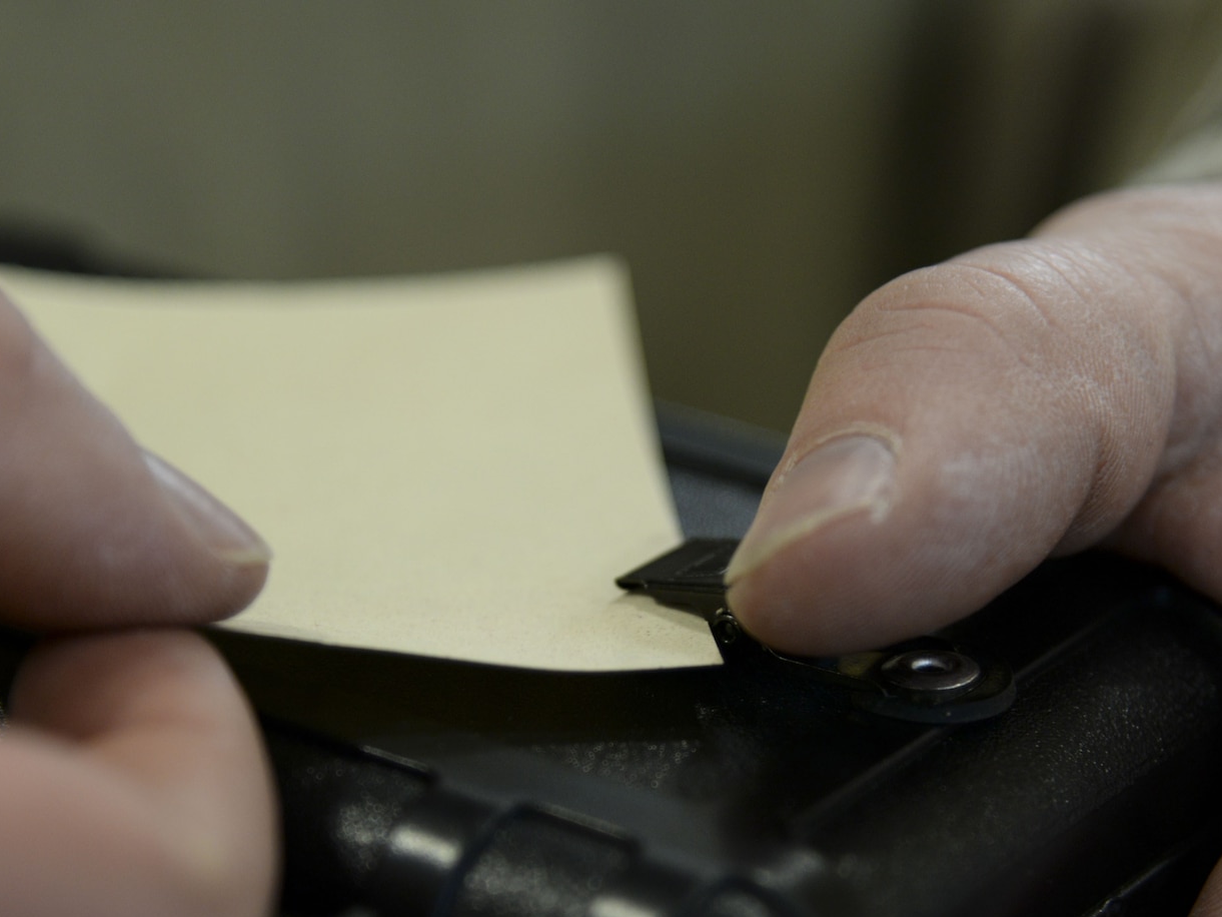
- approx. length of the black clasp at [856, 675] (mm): 33
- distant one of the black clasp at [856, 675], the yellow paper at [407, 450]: yellow paper
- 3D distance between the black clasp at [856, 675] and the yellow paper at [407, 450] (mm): 75
